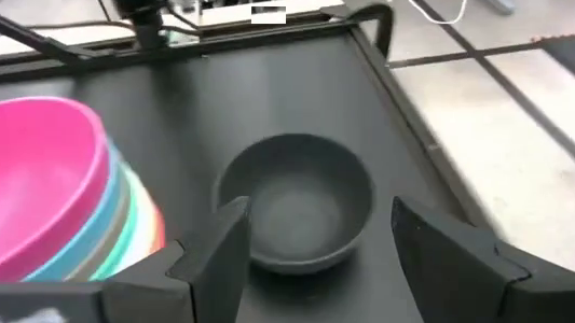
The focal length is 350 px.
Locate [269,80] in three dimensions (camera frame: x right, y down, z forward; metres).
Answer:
(-0.030, -0.133, 0.569)

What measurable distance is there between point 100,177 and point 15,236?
0.110 meters

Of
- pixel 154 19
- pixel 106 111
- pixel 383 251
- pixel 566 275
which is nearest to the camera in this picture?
pixel 566 275

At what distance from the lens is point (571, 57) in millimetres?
1997

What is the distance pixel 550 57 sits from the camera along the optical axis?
2.005m

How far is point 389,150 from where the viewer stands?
1.493ft

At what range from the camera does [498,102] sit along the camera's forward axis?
5.766ft

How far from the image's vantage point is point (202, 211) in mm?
403

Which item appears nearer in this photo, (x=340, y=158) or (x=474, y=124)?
(x=340, y=158)

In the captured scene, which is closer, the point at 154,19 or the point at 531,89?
the point at 154,19

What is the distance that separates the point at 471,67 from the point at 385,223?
1939 mm

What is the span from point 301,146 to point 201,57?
0.340 m

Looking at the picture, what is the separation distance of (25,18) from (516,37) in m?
3.319

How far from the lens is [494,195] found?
1396mm

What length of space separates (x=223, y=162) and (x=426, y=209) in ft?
1.238

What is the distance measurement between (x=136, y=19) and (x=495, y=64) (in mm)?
2036

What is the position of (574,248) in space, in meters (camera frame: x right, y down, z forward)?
(1.014, 0.306, 1.243)

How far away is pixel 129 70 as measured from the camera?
60.5 centimetres

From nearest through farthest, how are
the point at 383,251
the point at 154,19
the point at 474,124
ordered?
the point at 383,251
the point at 154,19
the point at 474,124

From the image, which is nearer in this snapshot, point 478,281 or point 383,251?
point 478,281

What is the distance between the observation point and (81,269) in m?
0.208

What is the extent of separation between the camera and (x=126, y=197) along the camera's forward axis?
9.90 inches

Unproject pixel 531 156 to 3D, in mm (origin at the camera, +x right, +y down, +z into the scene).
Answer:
(1062, -22, 1521)
